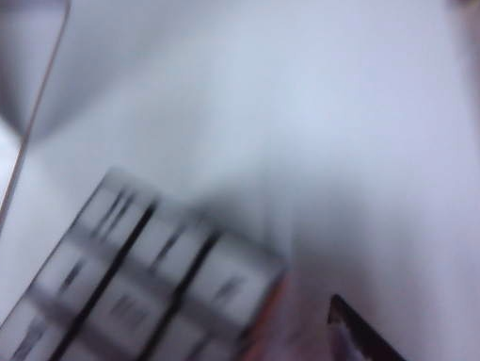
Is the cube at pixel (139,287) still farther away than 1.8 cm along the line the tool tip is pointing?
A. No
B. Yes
A.

